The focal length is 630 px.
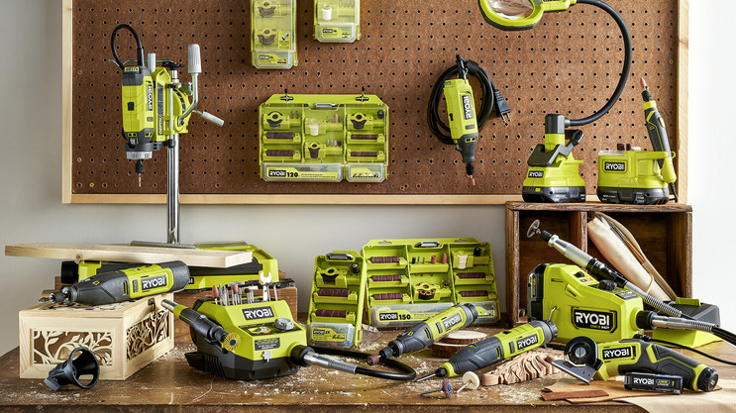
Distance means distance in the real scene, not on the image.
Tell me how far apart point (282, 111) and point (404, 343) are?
0.77 metres

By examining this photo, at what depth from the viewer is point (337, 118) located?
172 cm

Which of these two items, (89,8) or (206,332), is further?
(89,8)

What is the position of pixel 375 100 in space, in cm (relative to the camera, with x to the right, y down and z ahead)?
(2, -29, 174)

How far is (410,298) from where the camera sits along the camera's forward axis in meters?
1.60

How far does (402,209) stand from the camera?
5.97ft

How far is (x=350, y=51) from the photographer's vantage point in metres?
1.77

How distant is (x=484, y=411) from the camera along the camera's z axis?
1.05 meters

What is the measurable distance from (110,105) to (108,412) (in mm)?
1003

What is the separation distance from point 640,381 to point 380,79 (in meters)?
1.04

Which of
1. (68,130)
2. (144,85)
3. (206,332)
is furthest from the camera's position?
(68,130)

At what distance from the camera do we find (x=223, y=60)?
69.4 inches

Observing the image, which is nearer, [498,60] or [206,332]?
[206,332]

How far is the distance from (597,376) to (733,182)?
37.7 inches

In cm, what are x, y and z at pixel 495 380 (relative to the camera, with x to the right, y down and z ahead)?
(23, 31, 115)

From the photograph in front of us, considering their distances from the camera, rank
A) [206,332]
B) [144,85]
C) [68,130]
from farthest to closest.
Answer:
1. [68,130]
2. [144,85]
3. [206,332]

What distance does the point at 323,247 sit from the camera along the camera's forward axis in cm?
183

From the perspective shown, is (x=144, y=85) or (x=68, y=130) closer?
(x=144, y=85)

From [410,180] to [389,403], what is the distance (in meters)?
0.85

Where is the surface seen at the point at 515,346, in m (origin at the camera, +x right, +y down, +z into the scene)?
(0.28, 0.27, 1.22)

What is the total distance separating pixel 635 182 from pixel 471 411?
803mm

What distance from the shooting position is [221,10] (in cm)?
176

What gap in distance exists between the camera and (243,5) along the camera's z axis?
5.76 ft
